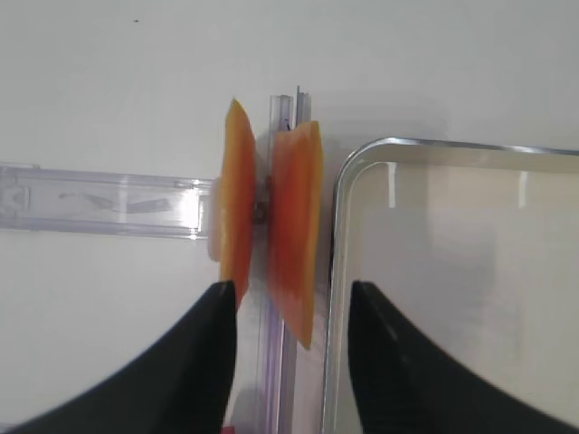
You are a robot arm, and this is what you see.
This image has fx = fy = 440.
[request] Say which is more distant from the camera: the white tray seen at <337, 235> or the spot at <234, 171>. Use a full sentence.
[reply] Of the two, the white tray seen at <337, 235> and the spot at <234, 171>, the farther is the white tray seen at <337, 235>.
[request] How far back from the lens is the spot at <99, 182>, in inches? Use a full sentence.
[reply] Measured from the camera, the spot at <99, 182> is 9.9in away.
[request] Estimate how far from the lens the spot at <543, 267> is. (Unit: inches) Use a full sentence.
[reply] The distance from the camera to the spot at <543, 267> is 10.0in.
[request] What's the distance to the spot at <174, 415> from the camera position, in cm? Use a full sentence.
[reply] The camera is separated from the spot at <174, 415> by 6.2cm.
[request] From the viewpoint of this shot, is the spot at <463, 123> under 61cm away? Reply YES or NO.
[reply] YES.
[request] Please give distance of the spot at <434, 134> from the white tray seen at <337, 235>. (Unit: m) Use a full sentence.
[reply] Between the spot at <434, 134> and the white tray seen at <337, 235>, the distance is 0.079m.
